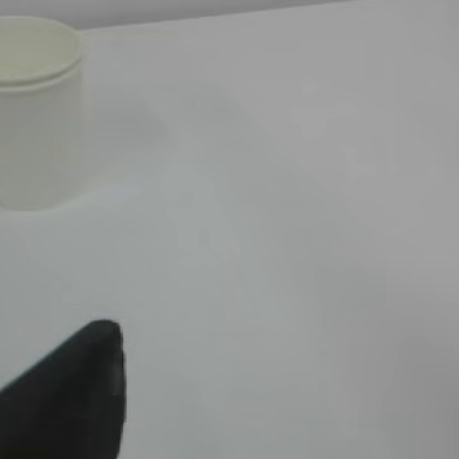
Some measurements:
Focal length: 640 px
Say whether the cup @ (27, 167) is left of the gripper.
yes
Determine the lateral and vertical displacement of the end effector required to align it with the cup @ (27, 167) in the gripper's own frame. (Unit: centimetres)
14.9 centimetres left and 3.5 centimetres down
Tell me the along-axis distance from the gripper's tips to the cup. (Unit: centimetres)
approx. 22.4 centimetres
